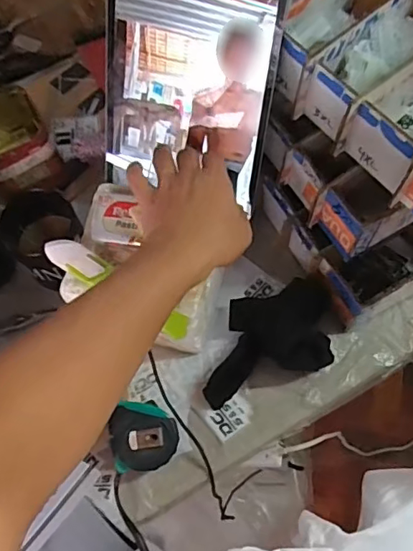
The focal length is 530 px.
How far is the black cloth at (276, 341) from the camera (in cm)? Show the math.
Edges: (202, 390), (330, 340)
Physical size ≈ 15.6 cm
Size in pixels = √((330 - 202)² + (390 - 340)²) = 137 px
Depth = focal length × physical size / size in pixels = 530 × 15.6 / 137 = 60.4 cm
